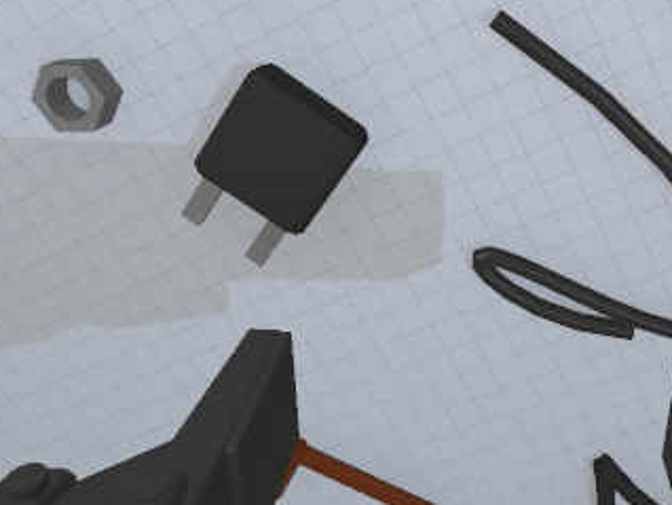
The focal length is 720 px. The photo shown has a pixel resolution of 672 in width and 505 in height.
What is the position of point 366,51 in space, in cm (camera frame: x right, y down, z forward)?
(0.8, -5.6, 19.6)

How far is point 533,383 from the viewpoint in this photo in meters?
0.233

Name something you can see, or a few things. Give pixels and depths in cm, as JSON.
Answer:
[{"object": "charger", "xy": [275, 155], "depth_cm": 19.9}, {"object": "hex key", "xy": [368, 487], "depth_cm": 26.0}, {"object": "nut", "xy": [64, 106], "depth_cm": 22.2}]

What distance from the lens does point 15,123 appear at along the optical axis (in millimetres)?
234

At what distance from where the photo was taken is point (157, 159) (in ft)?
0.748

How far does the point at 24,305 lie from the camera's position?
266 mm

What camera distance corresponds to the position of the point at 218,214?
0.760 feet

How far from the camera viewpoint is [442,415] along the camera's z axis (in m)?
0.247

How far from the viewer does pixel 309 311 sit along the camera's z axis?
24.0 centimetres

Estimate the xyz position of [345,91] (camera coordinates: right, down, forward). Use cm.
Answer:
(0.3, -4.6, 20.3)

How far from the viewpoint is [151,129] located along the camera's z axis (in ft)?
0.734
